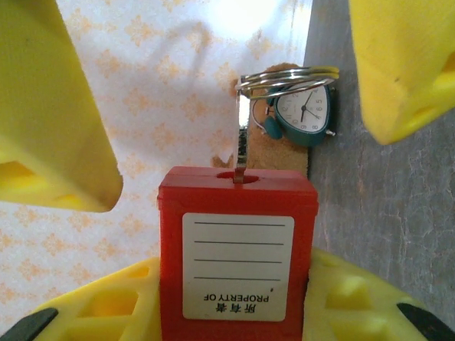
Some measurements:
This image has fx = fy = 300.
Horizontal and vertical move so the jaws point at the red padlock near (237, 257) (cm)? No need to be exact. Number only. Count right and down as positive.
Answer:
+0, -2
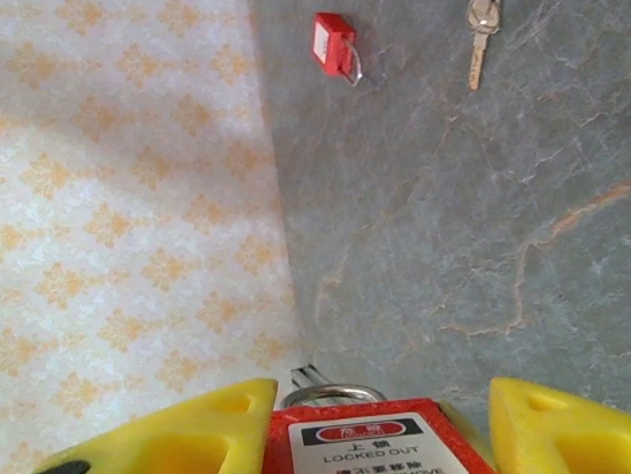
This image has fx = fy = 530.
Horizontal and vertical move so the jaws point at the loose key near (479, 27) (cm)? No need to be exact. Number only. Use signs: + is right and down.
Answer:
+5, -4
